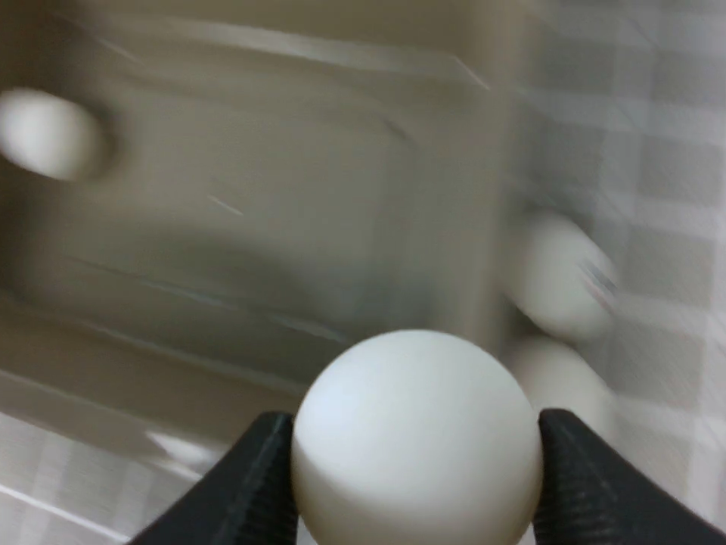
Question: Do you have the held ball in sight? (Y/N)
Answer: Y

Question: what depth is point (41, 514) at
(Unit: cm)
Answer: Roughly 34.6 cm

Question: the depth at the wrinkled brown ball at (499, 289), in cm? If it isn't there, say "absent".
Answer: absent

